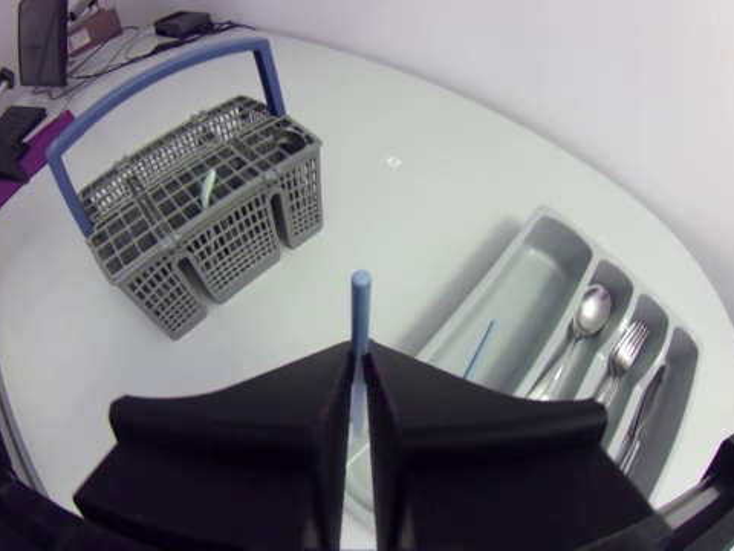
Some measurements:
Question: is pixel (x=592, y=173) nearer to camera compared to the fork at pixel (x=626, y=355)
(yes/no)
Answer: No.

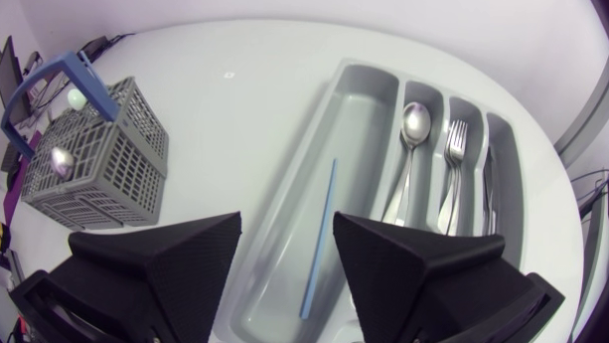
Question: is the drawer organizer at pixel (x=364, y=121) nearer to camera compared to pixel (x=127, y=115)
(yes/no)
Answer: No.

